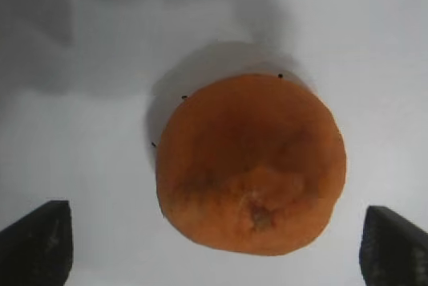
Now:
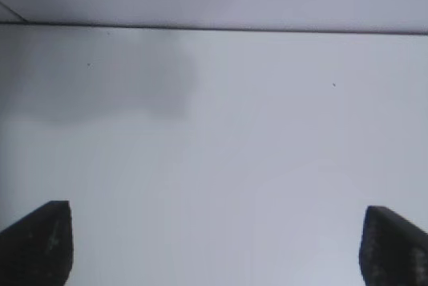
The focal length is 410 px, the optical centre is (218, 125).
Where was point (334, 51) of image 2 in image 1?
out of view
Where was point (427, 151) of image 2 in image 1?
out of view
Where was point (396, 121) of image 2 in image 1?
out of view
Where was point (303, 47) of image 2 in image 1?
out of view
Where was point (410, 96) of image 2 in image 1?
out of view
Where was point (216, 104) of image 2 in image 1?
out of view
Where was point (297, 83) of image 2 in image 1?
out of view
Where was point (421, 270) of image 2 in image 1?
on the gripper
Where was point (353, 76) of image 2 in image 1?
out of view
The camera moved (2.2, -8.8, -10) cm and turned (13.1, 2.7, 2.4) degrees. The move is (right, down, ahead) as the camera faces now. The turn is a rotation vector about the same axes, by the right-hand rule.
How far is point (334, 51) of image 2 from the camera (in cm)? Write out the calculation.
Same point in image 1: out of view, so can't triangulate
Depth ≈ 34.9 cm
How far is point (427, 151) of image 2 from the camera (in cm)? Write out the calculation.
Same point in image 1: out of view, so can't triangulate
Depth ≈ 34.9 cm
